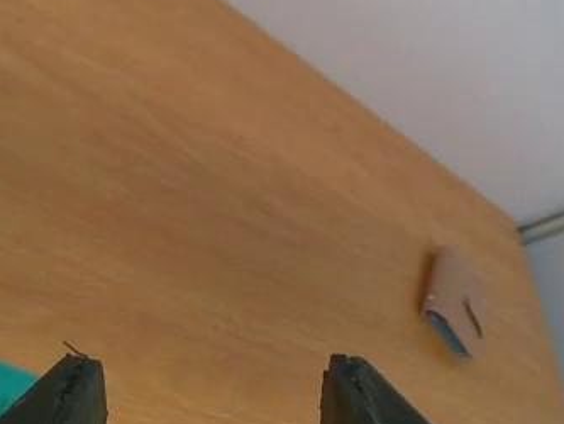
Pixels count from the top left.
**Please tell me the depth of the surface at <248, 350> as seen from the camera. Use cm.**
44.7 cm.

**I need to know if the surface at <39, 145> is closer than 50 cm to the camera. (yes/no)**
Yes.

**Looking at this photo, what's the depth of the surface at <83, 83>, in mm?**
423 mm.

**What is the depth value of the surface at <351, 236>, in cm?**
61.2 cm.

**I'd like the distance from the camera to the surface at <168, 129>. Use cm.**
47.3 cm.

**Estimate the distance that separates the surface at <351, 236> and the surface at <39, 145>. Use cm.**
31.8 cm.

